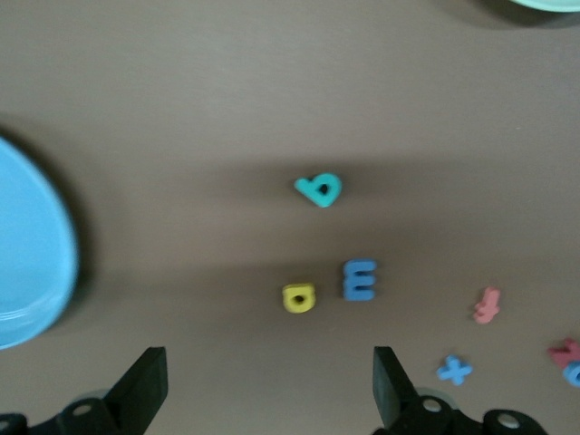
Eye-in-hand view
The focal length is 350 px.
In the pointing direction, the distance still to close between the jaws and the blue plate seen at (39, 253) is 125 millimetres.
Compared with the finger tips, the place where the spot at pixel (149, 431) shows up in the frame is lower.
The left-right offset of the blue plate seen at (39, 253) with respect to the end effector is 199 millimetres to the left.
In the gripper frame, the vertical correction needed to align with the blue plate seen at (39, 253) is 25 millimetres up.
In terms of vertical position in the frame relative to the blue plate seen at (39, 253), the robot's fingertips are further down.
